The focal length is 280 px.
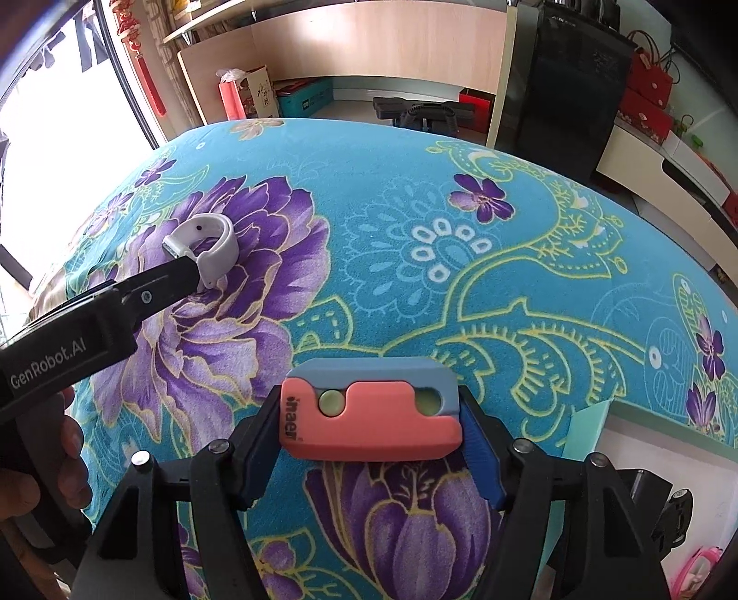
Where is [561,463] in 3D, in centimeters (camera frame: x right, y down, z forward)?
(6.2, 4.7, 6.6)

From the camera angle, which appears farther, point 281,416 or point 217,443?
point 281,416

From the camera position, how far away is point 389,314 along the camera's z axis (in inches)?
5.34

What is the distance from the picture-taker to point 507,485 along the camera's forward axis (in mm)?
61

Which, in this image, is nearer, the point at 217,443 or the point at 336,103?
the point at 217,443

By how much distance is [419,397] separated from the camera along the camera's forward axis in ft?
0.342

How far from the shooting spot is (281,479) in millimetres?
105

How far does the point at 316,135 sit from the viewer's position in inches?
8.85

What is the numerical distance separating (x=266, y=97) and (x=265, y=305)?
4.319 ft

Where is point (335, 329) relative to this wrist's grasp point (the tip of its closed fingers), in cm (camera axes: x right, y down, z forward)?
(-1.7, -3.0, 0.6)

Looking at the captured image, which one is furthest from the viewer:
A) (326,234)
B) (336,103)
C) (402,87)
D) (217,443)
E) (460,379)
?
(336,103)

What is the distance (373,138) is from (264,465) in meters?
0.246

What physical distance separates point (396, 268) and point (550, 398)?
0.338ft

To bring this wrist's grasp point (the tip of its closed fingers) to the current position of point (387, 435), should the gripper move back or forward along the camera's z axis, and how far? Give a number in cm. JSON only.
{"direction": "back", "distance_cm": 3.4}

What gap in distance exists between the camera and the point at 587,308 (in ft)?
0.410

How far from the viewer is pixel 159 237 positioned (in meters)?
0.181

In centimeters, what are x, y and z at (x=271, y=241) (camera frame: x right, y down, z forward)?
(-6.1, -4.8, 16.6)

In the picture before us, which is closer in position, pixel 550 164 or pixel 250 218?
pixel 250 218

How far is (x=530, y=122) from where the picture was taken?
2.309ft

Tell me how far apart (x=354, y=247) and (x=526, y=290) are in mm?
98

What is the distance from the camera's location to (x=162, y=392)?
0.126 meters

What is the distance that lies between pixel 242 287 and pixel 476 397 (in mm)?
138

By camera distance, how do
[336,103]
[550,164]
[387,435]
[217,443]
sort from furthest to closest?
[336,103] > [550,164] > [387,435] > [217,443]

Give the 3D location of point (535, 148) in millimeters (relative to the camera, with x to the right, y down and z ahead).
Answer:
(624, -630, 779)

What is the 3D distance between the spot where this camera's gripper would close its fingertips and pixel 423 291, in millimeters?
57

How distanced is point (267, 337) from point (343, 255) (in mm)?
61

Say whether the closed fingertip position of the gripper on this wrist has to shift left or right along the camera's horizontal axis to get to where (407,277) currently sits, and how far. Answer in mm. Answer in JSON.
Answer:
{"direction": "right", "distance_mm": 19}
